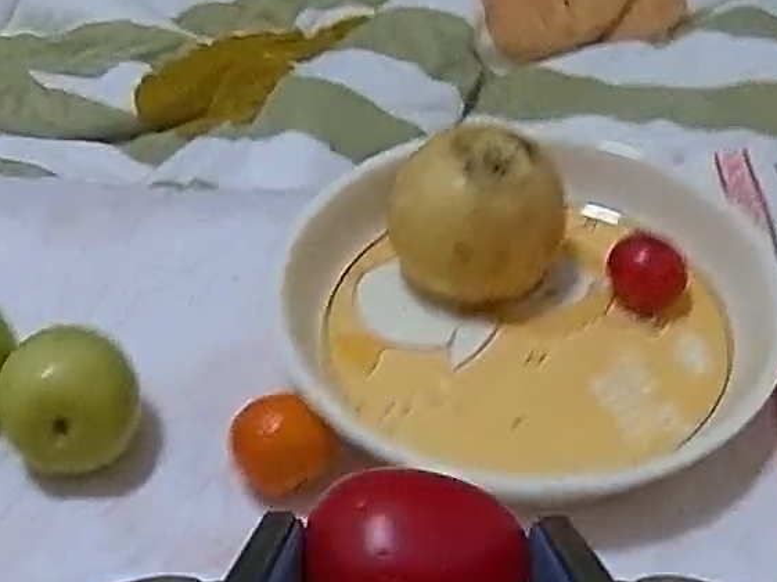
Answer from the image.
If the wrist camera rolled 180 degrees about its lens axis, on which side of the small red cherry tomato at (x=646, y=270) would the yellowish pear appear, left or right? Right.
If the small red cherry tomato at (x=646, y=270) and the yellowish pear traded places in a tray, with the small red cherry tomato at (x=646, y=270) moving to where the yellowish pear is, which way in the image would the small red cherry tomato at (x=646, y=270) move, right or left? Left.
